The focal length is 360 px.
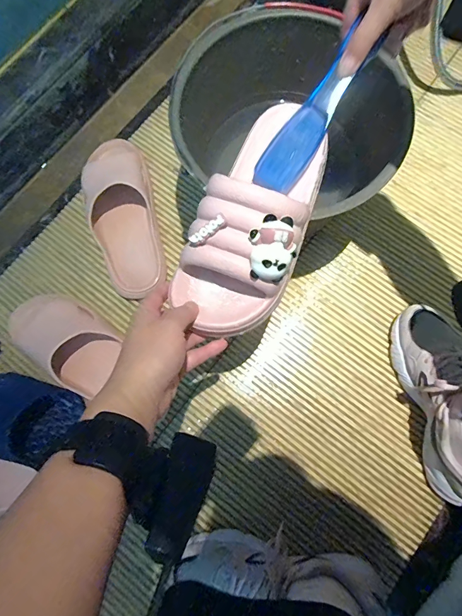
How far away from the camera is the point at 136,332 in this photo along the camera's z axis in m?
0.281

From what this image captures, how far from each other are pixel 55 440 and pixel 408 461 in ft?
1.512

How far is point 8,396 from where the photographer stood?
1.588ft

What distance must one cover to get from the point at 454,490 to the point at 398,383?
137 millimetres

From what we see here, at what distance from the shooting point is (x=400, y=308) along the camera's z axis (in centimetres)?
52.7

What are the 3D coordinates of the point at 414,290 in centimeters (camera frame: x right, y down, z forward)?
(26.8, -2.5, 53.0)

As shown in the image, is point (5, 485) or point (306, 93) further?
point (306, 93)

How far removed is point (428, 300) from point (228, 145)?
14.79 inches

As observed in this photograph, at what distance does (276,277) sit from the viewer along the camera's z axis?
0.308 m

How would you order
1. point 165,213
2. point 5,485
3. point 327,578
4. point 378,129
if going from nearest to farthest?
1. point 327,578
2. point 5,485
3. point 378,129
4. point 165,213

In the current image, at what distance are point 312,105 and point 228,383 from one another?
13.82 inches

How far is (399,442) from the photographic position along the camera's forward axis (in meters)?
0.488

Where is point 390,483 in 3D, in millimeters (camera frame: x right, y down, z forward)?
(209, 230, 476)

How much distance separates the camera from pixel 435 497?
470 millimetres

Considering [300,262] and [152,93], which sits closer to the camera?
[300,262]

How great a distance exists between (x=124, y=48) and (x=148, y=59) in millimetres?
40

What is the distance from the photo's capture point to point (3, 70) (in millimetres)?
521

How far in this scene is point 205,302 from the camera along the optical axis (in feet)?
1.120

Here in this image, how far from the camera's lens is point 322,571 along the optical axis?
0.388 metres

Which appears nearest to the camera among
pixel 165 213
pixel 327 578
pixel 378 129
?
pixel 327 578

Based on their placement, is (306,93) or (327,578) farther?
(306,93)

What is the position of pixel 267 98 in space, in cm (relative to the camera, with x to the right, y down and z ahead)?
(5.3, -30.4, 52.8)

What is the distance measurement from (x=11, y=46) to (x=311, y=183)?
22.20 inches
